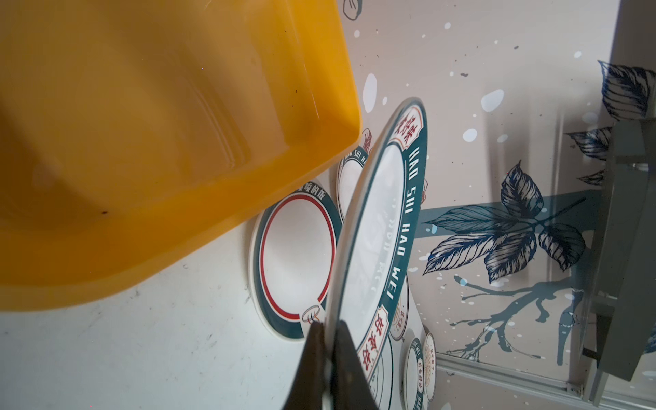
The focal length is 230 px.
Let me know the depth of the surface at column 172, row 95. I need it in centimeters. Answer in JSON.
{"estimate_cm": 17.8}
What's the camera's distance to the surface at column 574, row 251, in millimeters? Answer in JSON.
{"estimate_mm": 474}
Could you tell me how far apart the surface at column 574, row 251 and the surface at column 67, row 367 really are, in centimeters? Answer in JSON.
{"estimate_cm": 74.1}
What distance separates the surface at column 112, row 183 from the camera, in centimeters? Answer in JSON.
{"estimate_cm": 14.6}
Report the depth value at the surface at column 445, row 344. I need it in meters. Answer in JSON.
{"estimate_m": 0.833}
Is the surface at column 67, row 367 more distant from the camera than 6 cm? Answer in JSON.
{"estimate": true}
